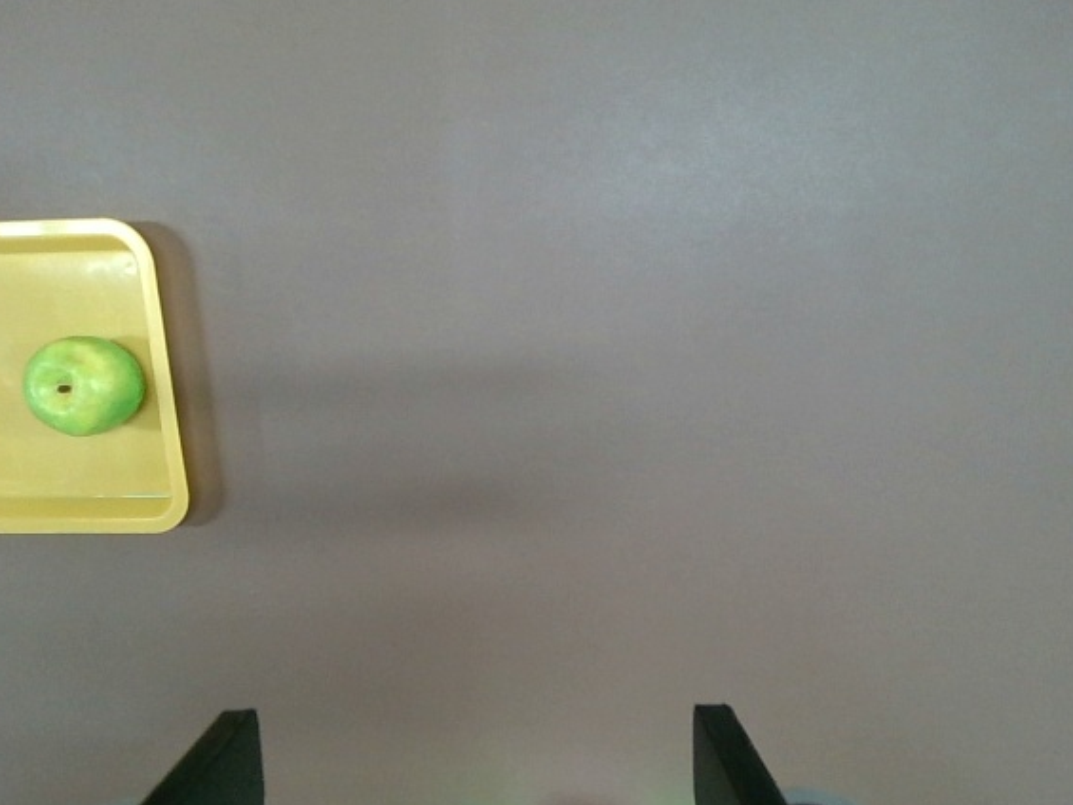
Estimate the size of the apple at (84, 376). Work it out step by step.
Actual size ≈ 7.8 cm
Edges: (84, 336), (84, 435)
Size in pixels = 435 − 336 = 99 px
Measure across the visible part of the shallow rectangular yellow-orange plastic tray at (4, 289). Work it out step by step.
Actual size ≈ 26.7 cm
Edges: (51, 221), (51, 530)
Size in pixels = 530 − 221 = 309 px
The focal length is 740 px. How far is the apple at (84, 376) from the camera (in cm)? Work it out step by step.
Depth = focal length × actual size ÷ size in pixels = 740 × 7.8 ÷ 99 = 58.3 cm
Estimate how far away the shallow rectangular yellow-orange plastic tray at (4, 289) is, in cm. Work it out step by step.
Depth = focal length × actual size ÷ size in pixels = 740 × 26.7 ÷ 309 = 63.9 cm
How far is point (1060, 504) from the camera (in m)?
0.60
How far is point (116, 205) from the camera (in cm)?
59.5
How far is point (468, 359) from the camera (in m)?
0.61
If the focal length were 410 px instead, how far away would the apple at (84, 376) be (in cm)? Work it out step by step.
Depth = focal length × actual size ÷ size in pixels = 410 × 7.8 ÷ 99 = 32.3 cm
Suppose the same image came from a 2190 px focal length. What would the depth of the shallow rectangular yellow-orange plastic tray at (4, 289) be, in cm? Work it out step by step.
Depth = focal length × actual size ÷ size in pixels = 2190 × 26.7 ÷ 309 = 189.2 cm
